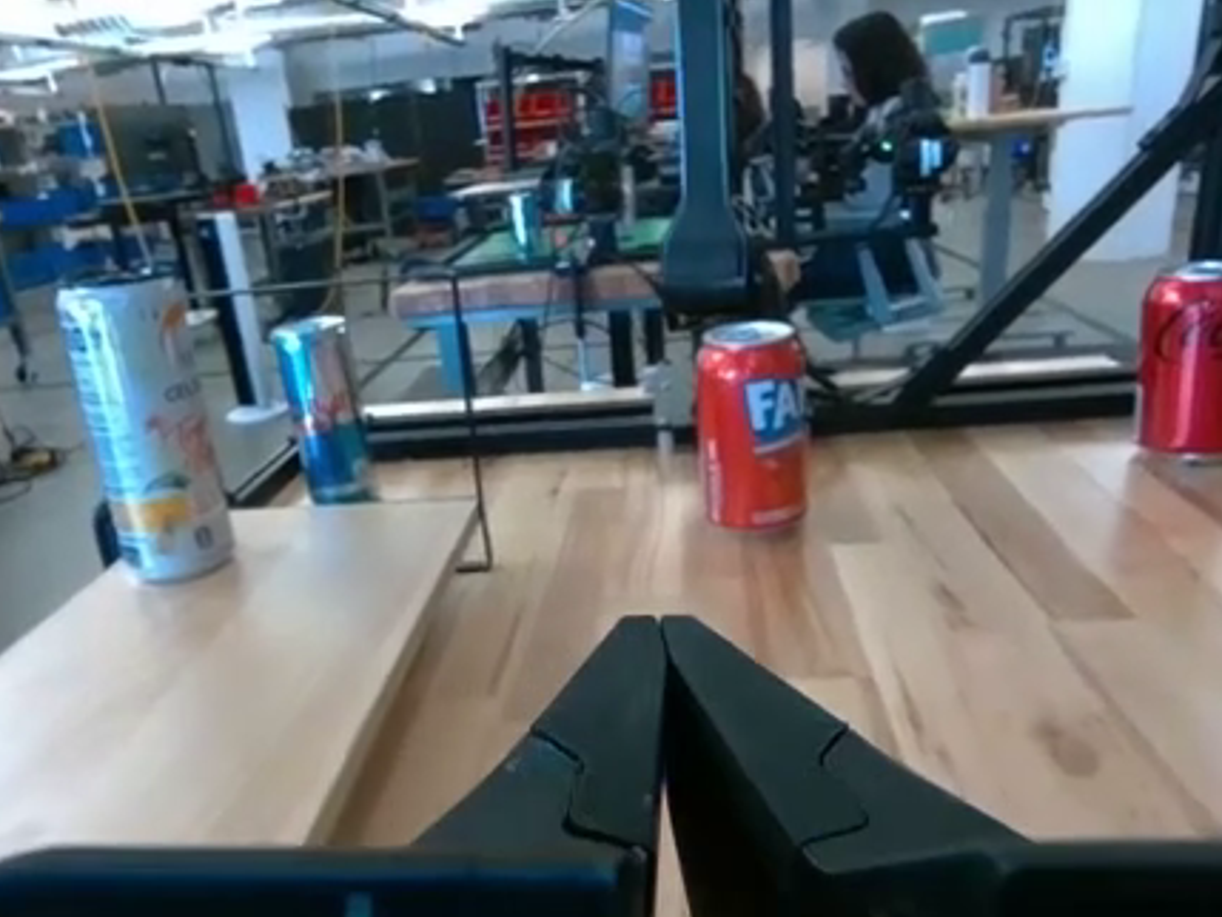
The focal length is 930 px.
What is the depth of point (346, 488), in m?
0.689
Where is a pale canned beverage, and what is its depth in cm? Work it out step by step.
Pixel: (149, 431)
Edges: (118, 278), (179, 579)
Size in pixels = √((179 − 118)² + (579 − 278)²) = 307 px
Physical size ≈ 15.3 cm
Depth = focal length × physical size ÷ size in pixels = 930 × 15.3 ÷ 307 = 46.3 cm
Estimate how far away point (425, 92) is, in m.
4.154
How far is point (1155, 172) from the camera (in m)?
0.655
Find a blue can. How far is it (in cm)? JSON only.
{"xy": [323, 408], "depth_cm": 67.0}
